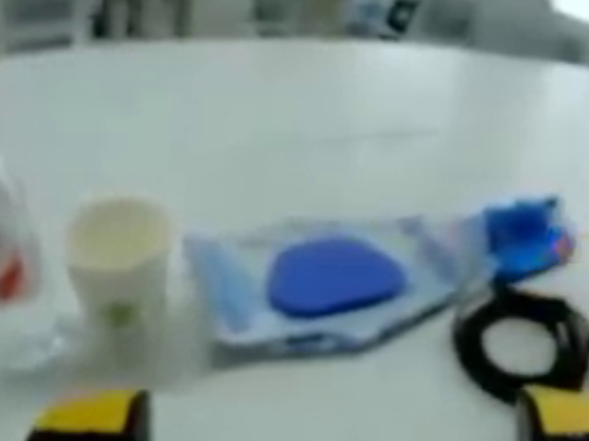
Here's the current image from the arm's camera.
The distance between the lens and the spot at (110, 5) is 2.164 metres.
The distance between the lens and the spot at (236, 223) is 0.400 metres.
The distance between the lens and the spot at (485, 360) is 0.278 metres.
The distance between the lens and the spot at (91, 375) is 0.250 metres.
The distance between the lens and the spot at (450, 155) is 0.581 metres.
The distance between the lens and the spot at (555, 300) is 0.318 metres.
